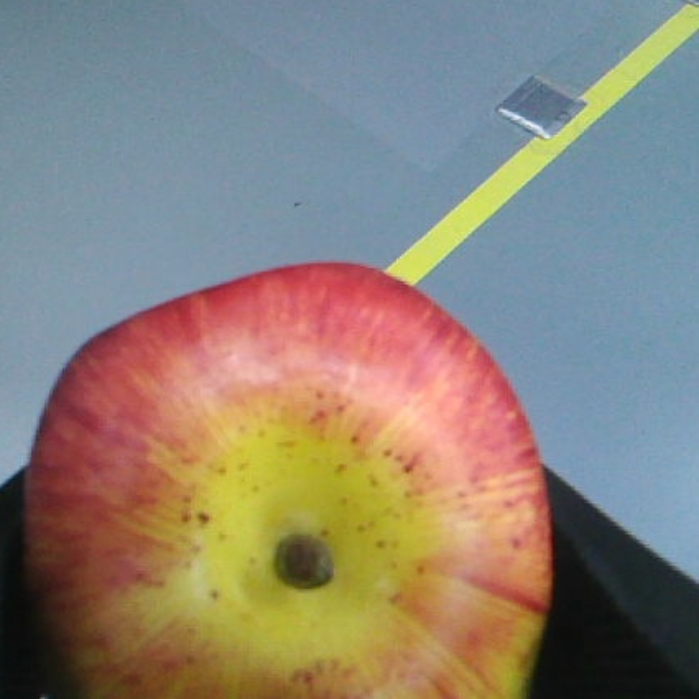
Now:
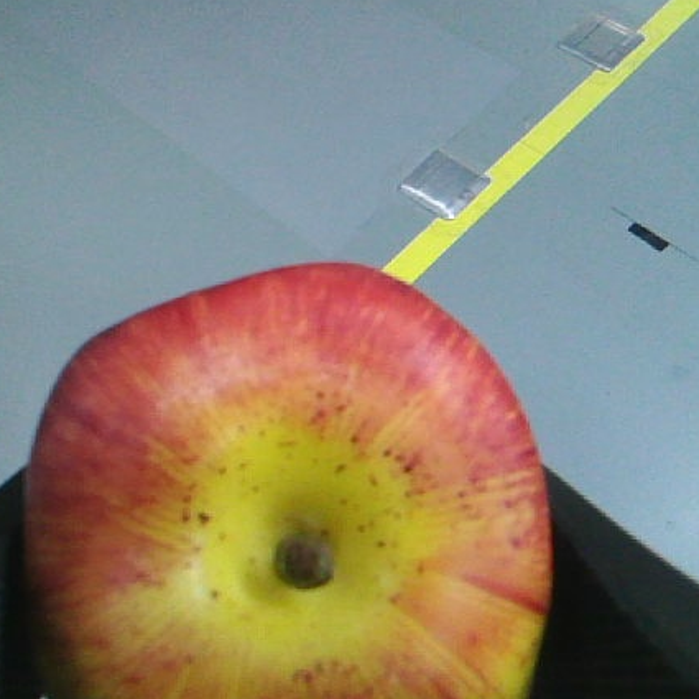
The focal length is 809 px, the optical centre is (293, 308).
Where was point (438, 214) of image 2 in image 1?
[535, 134]
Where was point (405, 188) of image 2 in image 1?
[502, 111]
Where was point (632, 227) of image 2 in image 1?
out of view
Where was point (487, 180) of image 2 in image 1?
[583, 103]
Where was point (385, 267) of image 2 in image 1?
[486, 180]
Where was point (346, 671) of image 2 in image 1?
moved
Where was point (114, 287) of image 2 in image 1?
[222, 197]
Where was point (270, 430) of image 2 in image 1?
moved
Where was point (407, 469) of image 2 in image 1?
moved
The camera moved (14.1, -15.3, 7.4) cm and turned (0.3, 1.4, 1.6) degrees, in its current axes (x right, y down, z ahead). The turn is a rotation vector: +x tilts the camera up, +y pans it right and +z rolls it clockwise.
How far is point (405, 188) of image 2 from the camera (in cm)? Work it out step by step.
In image 1: (502, 111)
Lens distortion: small
With the camera's turn undone = (502, 111) rotated by (-0.3, -1.4, -1.6) degrees = (475, 111)
Shift in y = 111 - 188 = -77 px
Pixels from centre = 111 - 308 = -197 px
Depth = (focal length * move down - pixels from centre * move ahead) / shift = (809 * (-15.3) - (-197) * 7.4) / (-77) = (-12377.7 - (-1457.8)) / (-77) = -10919.9 / (-77) = 141.8 cm
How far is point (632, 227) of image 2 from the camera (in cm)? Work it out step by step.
In image 1: out of view, so can't triangulate
Depth: about 134.0 cm
